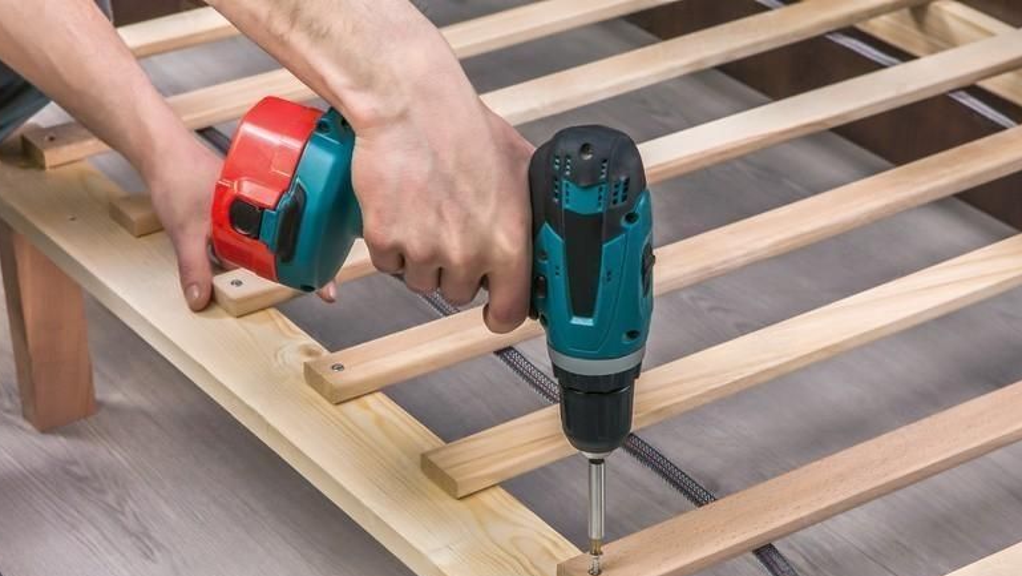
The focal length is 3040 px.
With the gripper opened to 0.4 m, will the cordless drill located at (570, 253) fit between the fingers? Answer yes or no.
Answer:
yes
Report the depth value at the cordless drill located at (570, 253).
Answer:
1.45 m
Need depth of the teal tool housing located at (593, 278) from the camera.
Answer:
1.45 m
